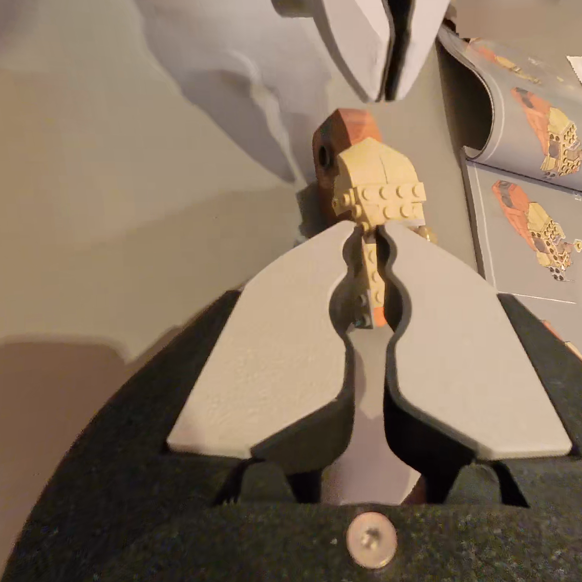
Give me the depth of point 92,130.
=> 194 millimeters.
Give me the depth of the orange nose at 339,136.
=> 179 millimeters.
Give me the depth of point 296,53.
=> 243 millimeters.
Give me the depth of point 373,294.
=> 150 millimeters.
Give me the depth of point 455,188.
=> 239 millimeters.
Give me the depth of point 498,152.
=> 227 millimeters.
